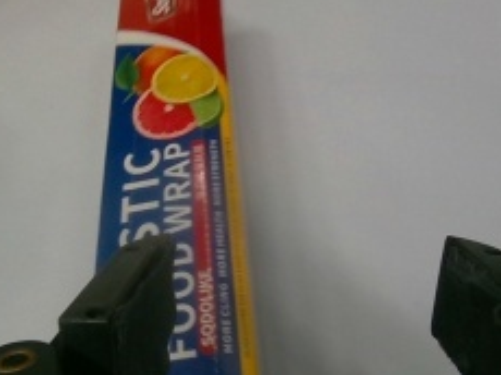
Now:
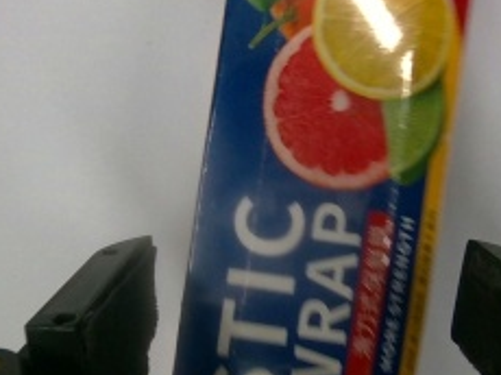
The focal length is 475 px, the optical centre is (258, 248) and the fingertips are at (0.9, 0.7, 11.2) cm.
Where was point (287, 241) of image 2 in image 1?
[151, 164]
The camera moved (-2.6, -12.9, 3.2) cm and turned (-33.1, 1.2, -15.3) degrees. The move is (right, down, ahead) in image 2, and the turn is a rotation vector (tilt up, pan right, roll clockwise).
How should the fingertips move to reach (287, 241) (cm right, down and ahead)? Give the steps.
Match in image 1: (151, 164)
Lens distortion: small
Corrected for the turn = (151, 164) rotated by (33.1, -1.2, 15.3) degrees = (181, -238)
Shift in y = -238 − 241 = -479 px
Pixels from centre = -238 − 248 = -486 px
Depth = (focal length × move down − pixels from centre × move ahead) ÷ shift = (475 × (-12.9) − (-486) × 3.2) ÷ (-479) = (-6127.5 − (-1555.2)) ÷ (-479) = -4572.3 ÷ (-479) = 9.5 cm
Right of the camera = (x − centre x) × depth ÷ focal length = (287 − 258) × 9.5 ÷ 475 = 0.6 cm
Down from the camera = (y − centre y) × depth ÷ focal length = (241 − 248) × 9.5 ÷ 475 = -0.1 cm
From the fingertips = (right, down, depth) − fingertips = (0.6, -0.1, 9.5) − (0.9, 0.7, 11.2) = (-0.3, -0.8, -1.7) cm
Would the fingertips close on that exact spot? maybe
